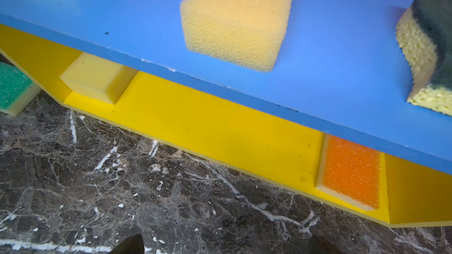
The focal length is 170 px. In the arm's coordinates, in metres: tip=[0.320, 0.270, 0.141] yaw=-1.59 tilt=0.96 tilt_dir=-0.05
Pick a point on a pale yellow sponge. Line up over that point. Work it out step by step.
Pale yellow sponge: pixel (234, 22)
Spot straight below the gripper: (218, 245)
Offset right in the image ≈ 0.005 m
Offset up in the image ≈ 0.113 m
Image right, in the arm's axes = (cos(yaw), sin(yaw)) = (cos(-1.59), sin(-1.59)) = (-0.019, -1.000)
Image up, in the arm's axes = (-sin(yaw), cos(yaw)) = (1.000, -0.019)
Move = offset right * image right + offset up * image up = 0.005 * (-0.019, -1.000) + 0.113 * (1.000, -0.019) = (0.113, -0.007) m
New position = tip + move = (0.320, 0.270) + (0.113, -0.007) = (0.433, 0.263) m
Distance to move = sqrt(0.113^2 + (-0.007)^2) = 0.113 m
Lined up before moving (within 0.02 m)? 0.113 >= 0.02, so no
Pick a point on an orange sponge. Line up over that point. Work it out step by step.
Orange sponge: pixel (349, 173)
Spot straight below the gripper: (218, 245)
Offset right in the image ≈ 0.169 m
Offset up in the image ≈ 0.076 m
Image right, in the arm's axes = (cos(yaw), sin(yaw)) = (cos(-1.59), sin(-1.59)) = (-0.019, -1.000)
Image up, in the arm's axes = (-sin(yaw), cos(yaw)) = (1.000, -0.019)
Move = offset right * image right + offset up * image up = 0.169 * (-0.019, -1.000) + 0.076 * (1.000, -0.019) = (0.073, -0.170) m
New position = tip + move = (0.320, 0.270) + (0.073, -0.170) = (0.393, 0.100) m
Distance to move = sqrt(0.073^2 + (-0.170)^2) = 0.185 m
Lined up before moving (within 0.02 m)? 0.185 >= 0.02, so no
